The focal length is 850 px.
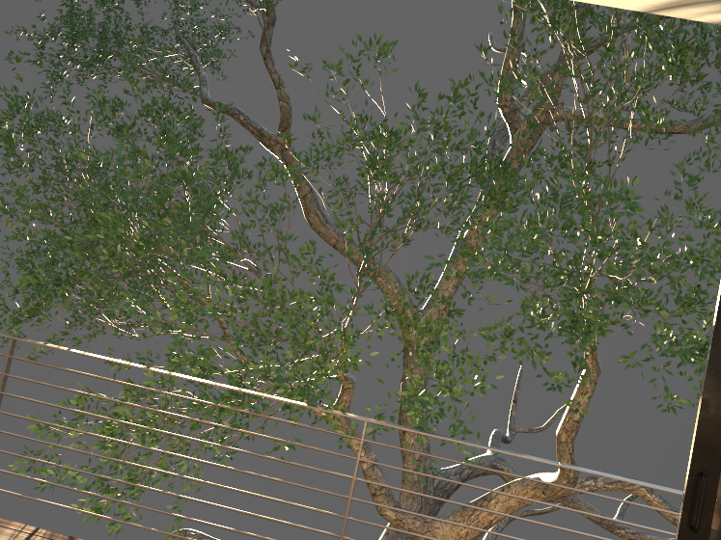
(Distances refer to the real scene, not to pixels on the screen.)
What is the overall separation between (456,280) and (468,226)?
5939mm

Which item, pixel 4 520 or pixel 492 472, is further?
pixel 492 472

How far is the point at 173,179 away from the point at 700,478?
5.63m

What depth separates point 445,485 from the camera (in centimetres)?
1171

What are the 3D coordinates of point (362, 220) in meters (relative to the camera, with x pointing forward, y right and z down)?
(6.98, 0.02, -0.41)

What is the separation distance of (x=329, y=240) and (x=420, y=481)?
135 inches

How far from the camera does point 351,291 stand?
26.9 feet

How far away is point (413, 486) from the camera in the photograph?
37.8 ft

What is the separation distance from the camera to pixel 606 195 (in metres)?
5.71

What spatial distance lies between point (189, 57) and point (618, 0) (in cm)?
971

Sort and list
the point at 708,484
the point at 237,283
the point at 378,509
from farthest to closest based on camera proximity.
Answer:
the point at 378,509 > the point at 237,283 > the point at 708,484

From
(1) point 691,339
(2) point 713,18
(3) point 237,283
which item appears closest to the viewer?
(2) point 713,18

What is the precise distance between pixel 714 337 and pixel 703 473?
39cm

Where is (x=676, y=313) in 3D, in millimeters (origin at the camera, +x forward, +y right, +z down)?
(5844, 2172, 302)

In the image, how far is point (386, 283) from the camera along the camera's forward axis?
11696 millimetres

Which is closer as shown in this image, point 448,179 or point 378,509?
point 448,179

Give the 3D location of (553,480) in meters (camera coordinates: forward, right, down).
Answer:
(9.30, 2.08, 2.27)

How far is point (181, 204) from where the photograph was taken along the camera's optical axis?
7.77 meters

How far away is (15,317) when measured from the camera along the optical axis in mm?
9935

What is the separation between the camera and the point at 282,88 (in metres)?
10.6

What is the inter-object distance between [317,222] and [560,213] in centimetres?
448

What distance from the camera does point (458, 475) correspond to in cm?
1189

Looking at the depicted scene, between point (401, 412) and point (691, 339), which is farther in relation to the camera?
point (401, 412)
